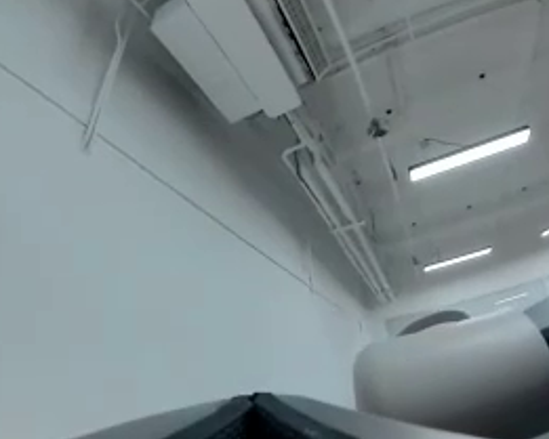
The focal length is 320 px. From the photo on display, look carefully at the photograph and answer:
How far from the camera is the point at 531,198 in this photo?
477.5cm

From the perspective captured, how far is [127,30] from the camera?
4.855 feet

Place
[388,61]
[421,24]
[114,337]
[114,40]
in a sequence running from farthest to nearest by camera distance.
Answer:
[388,61] → [421,24] → [114,40] → [114,337]

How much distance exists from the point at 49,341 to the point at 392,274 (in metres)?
6.11

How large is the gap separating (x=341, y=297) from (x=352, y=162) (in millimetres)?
1693

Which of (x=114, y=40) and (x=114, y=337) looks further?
(x=114, y=40)

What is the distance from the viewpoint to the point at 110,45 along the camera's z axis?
1433 millimetres

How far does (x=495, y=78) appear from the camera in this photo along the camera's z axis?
2846 millimetres

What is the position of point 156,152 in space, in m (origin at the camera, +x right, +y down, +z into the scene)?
(-0.589, -0.348, 1.529)

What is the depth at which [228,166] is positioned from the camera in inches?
88.35

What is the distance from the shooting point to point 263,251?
2333 millimetres

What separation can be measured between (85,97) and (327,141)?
223.2cm

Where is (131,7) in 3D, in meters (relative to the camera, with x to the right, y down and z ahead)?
(-0.809, -1.275, 1.594)

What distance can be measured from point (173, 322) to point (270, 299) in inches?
39.35

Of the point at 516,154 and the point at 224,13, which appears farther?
the point at 516,154

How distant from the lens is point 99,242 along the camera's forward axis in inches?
40.84

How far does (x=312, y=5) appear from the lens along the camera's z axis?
6.837 ft

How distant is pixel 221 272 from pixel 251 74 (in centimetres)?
119.1

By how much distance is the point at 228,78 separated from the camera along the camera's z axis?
1.84m

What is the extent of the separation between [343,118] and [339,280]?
210.8 cm

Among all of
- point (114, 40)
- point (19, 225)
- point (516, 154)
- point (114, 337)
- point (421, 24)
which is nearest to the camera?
point (19, 225)

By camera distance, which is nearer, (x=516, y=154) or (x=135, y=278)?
(x=135, y=278)

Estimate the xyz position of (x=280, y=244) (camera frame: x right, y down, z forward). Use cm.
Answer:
(5.5, 21.2, 267.7)
